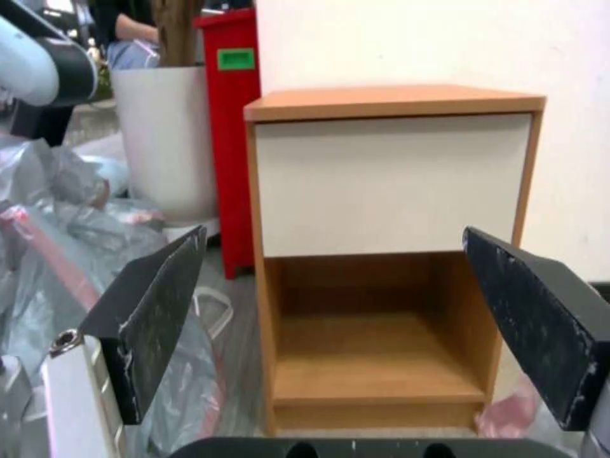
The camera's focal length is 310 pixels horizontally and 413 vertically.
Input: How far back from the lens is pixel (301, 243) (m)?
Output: ~0.452 meters
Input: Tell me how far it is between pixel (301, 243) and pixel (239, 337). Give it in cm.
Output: ~39.7 centimeters
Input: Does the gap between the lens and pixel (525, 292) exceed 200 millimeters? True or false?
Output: False
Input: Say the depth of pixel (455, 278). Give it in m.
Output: ~0.639 meters
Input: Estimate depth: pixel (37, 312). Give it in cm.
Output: ~51.6 centimeters
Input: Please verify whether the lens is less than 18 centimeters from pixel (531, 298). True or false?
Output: True
